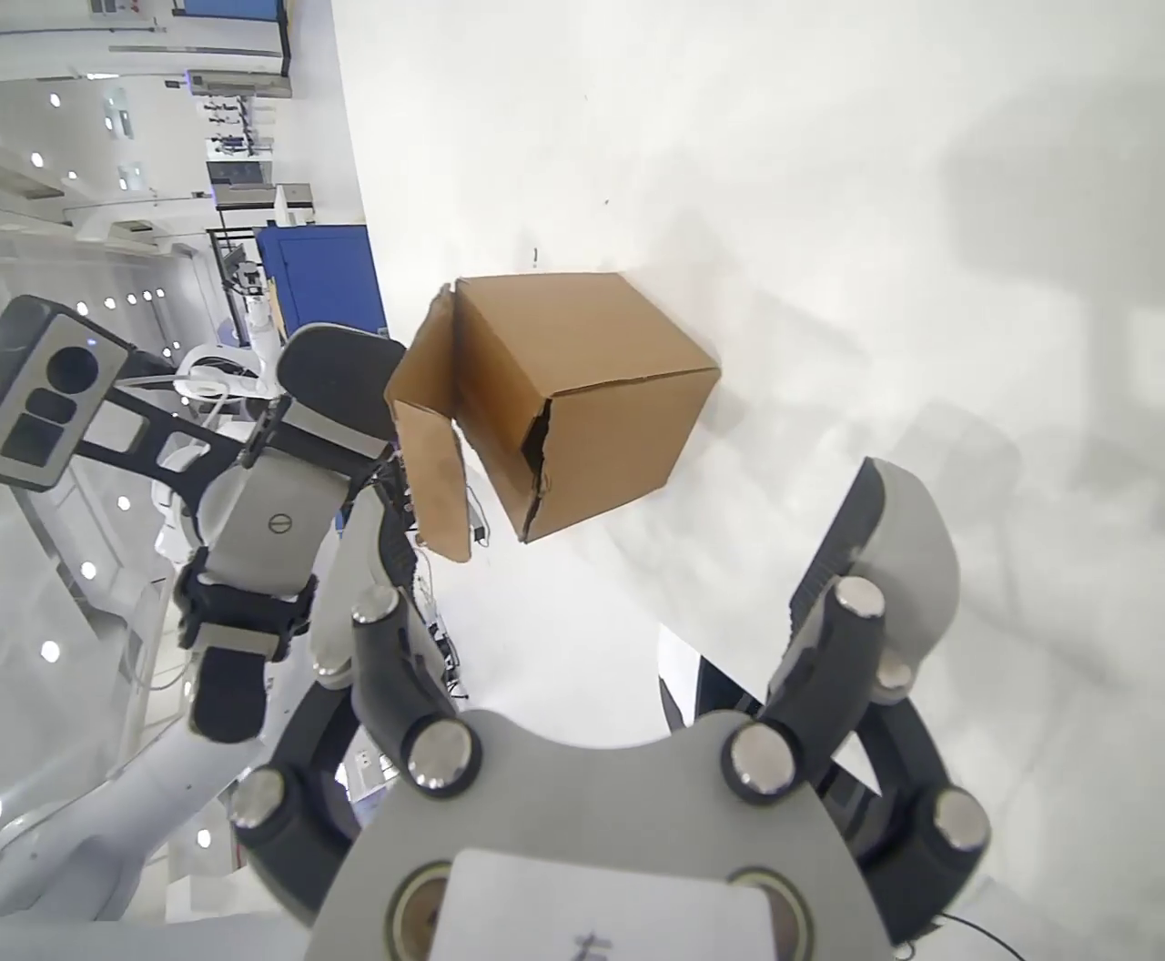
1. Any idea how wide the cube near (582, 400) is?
12.5 cm
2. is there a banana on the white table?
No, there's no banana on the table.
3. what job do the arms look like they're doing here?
handling or folding a cardboard box
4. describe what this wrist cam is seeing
An open gripper faces a brown cardboard box with its flaps open on a white surface, with a second robot gripper at the left and a bright lab space behind it.
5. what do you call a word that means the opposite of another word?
It's called an antonym.
